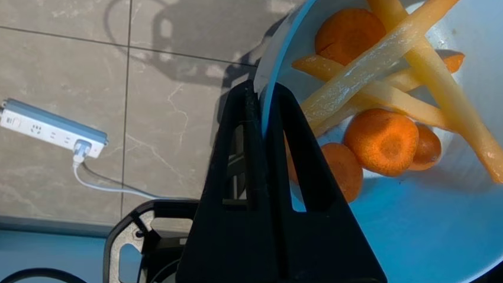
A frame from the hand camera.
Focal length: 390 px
How wide do my fingers need to spread to hold the scraps? Tell me briefly. -> The scraps: about 29 mm.
Of the white power strip and the scraps, which sits deeper in the scene? Tell me briefly. -> It would be the white power strip.
